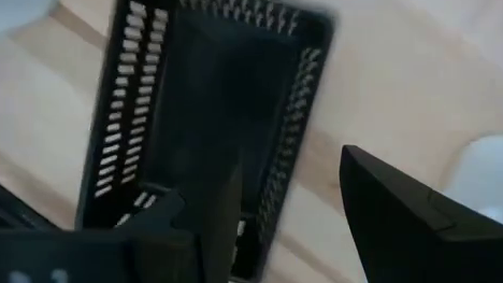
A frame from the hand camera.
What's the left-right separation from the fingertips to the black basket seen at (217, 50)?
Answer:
36 mm left
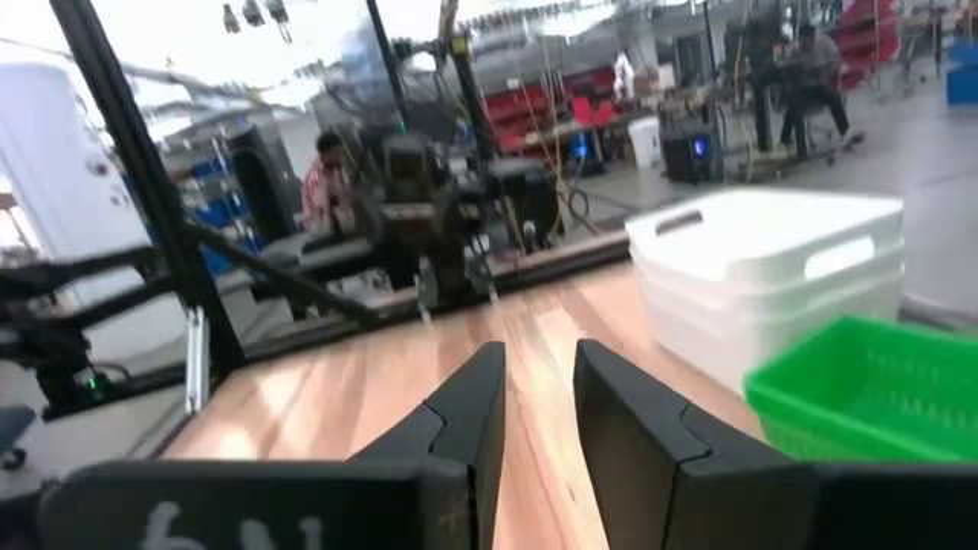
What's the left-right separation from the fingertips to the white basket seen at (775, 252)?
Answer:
192 mm right
